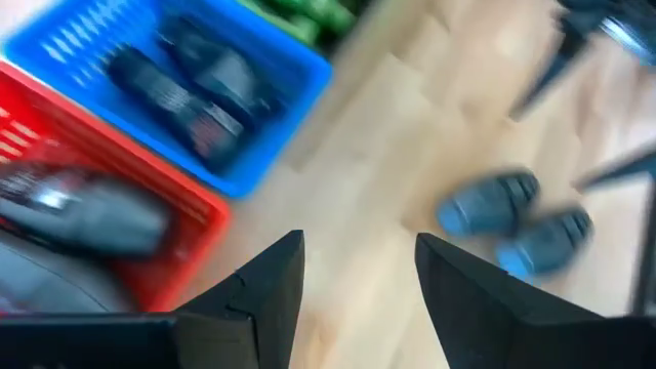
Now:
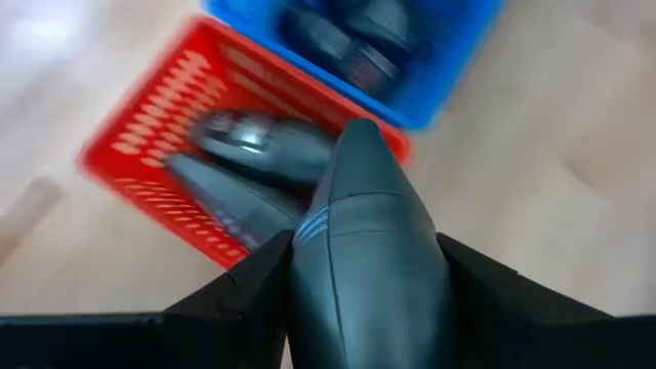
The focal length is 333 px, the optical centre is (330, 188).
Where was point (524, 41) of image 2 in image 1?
[366, 107]
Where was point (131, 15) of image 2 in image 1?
out of view
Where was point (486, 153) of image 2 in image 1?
[328, 211]
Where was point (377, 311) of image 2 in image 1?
out of view
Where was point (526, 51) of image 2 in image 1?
[368, 116]
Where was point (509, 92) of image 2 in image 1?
[352, 153]
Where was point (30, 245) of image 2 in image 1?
out of view
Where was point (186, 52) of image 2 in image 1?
out of view
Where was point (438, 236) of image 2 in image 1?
on the gripper
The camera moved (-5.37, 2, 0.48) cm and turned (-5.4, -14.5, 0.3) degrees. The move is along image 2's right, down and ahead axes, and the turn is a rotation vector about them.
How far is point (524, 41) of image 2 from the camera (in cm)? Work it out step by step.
In image 1: (366, 107)
Lens distortion: small
With the camera's turn undone = (366, 107) rotated by (5.4, 14.5, -0.3) degrees = (458, 66)
Shift in x = 458 - 524 = -66 px
Pixels from centre = 458 - 330 = 128 px
Depth = (focal length × move right - pixels from centre × move ahead) / shift = (333 × (-5.37) - 128 × 0.48) / (-66) = (-1788.21 - 61.44) / (-66) = -1849.65 / (-66) = 28.0 cm
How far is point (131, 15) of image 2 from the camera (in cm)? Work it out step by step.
In image 1: out of view, so can't triangulate
Depth by eye ≈ 27.1 cm
